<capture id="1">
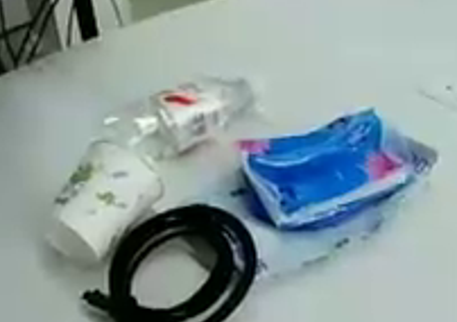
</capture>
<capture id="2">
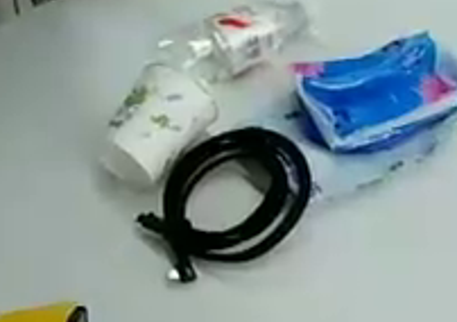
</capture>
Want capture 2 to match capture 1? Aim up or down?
up

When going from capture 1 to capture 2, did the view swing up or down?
down

